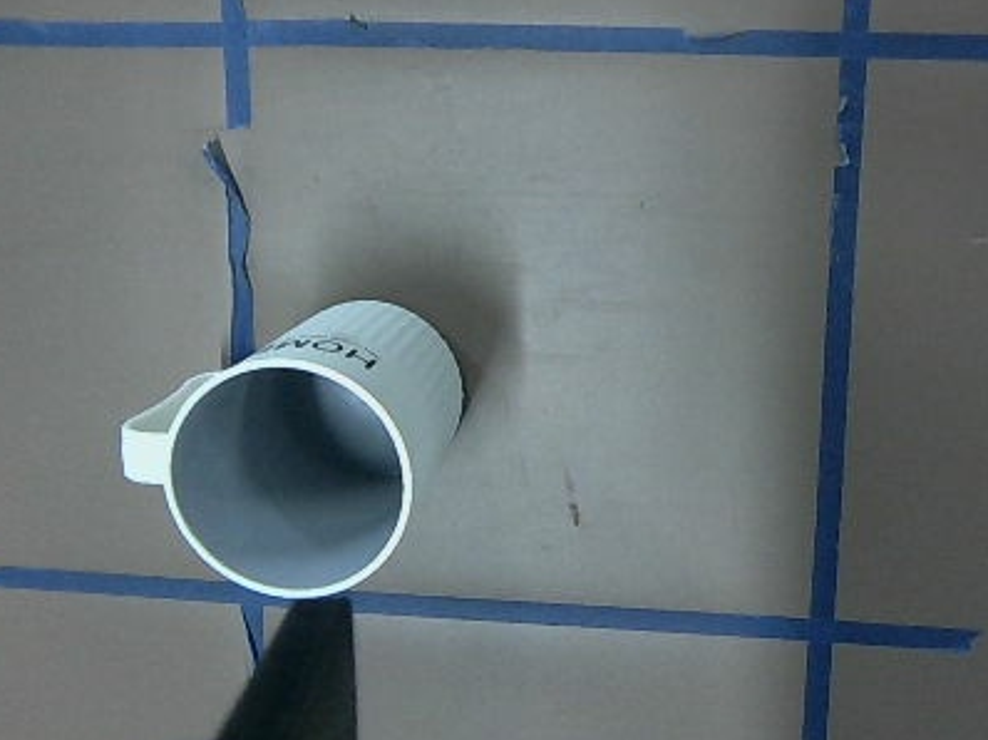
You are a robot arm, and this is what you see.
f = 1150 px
fingertip approach offset of the cup at [294, 455]:
293 millimetres.
left/right shift for the cup at [294, 455]:
Left: 140 millimetres.
